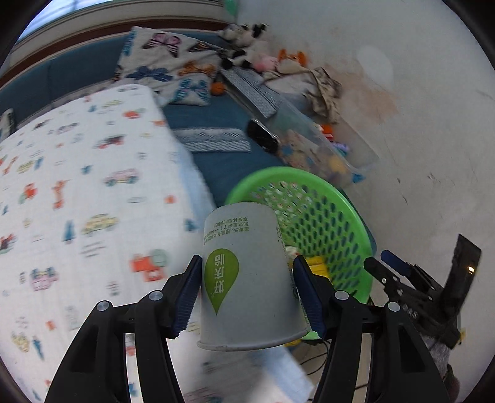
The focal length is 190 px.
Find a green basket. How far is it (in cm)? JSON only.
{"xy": [317, 220], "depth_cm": 38.0}
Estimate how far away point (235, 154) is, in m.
0.734
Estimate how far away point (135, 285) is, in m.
0.162
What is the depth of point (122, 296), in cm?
15.1
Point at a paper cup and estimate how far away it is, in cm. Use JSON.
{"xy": [251, 308], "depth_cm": 8.1}
